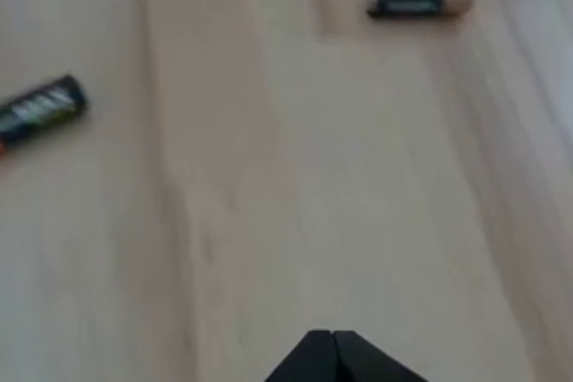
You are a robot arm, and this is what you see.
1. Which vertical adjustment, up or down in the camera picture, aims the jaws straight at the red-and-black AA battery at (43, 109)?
Up.
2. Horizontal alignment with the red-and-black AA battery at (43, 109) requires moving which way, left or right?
Left.
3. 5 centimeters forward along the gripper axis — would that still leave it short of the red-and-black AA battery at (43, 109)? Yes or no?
Yes.
